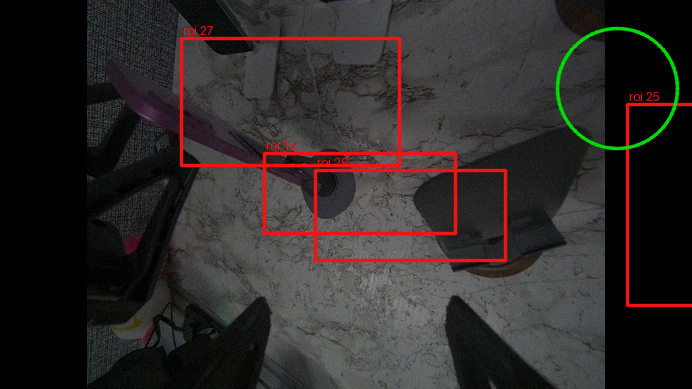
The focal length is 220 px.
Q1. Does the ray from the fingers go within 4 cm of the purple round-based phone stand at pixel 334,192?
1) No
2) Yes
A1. 1) No

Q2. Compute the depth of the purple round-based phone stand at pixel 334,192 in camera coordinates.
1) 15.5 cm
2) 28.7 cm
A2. 2) 28.7 cm

